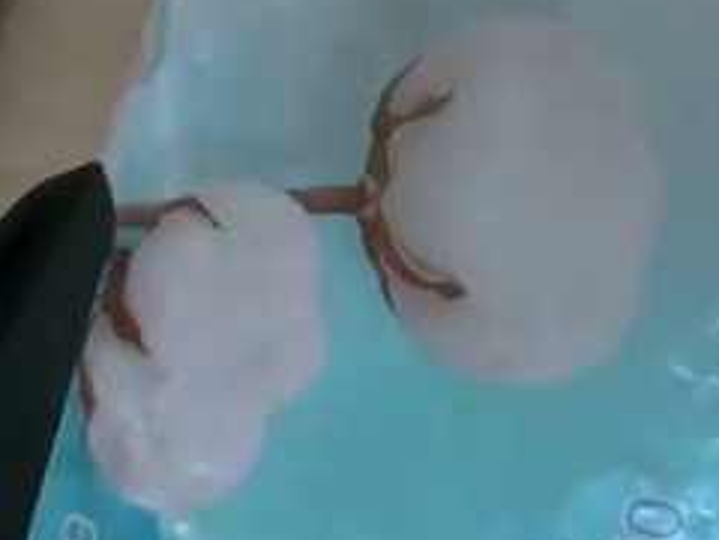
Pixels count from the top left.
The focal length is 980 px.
What's the depth of the spot at pixel (328, 130) in this frame, in cm? Roughly is fine. Leave out the unit. 14
What's the depth of the spot at pixel (585, 415) in this frame, in cm? Roughly is fine. Leave out the unit. 12
What's the depth of the spot at pixel (390, 82) in this frame, in cm? Roughly is fine. Leave out the unit. 13
What's the depth of the spot at pixel (325, 394) in this frame, in cm? Roughly is fine. Leave out the unit. 13
